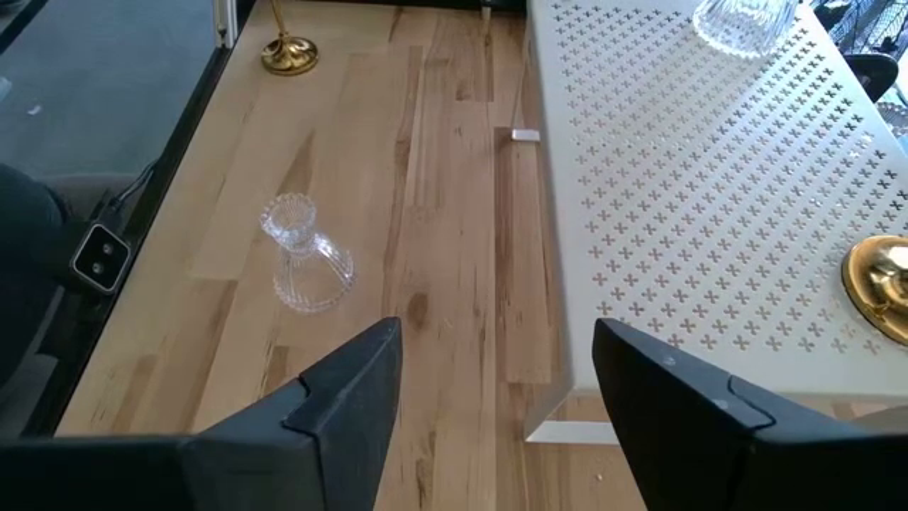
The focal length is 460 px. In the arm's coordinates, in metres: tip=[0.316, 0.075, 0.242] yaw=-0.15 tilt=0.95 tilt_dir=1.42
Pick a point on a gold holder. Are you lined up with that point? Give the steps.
Gold holder: pixel (874, 267)
Spot straight below the gripper: (476, 482)
Offset right in the picture ≈ 0.204 m
Offset up in the picture ≈ 0.080 m
Picture right, in the arm's axes = (cos(yaw), sin(yaw)) = (cos(-0.15), sin(-0.15)) = (0.989, -0.149)
Picture up, in the arm's axes = (-sin(yaw), cos(yaw)) = (0.149, 0.989)
Move = offset right * picture right + offset up * picture up = 0.204 * (0.989, -0.149) + 0.080 * (0.149, 0.989) = (0.214, 0.049) m
Target = tip + move = (0.316, 0.075) + (0.214, 0.049) = (0.530, 0.124) m
Distance to move = sqrt(0.214^2 + 0.049^2) = 0.220 m
Lined up (within 0.02 m)? 0.220 >= 0.02, so no
